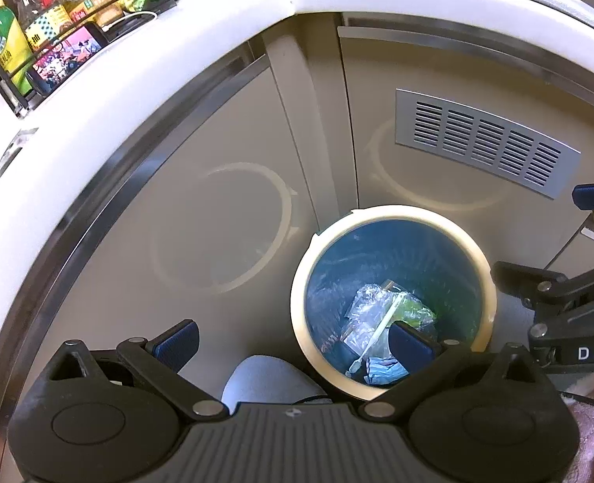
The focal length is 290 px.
<question>If you measured from the camera, would the spot at [103, 283] or the spot at [192, 293] be closer?</question>
<answer>The spot at [103, 283].</answer>
<question>Give me the direct distance from the spot at [103, 283] to the spot at [192, 293].</question>
<answer>10.3 cm.</answer>
<question>How much distance separates the camera from the spot at [260, 178]?</question>
<answer>31.8 cm.</answer>
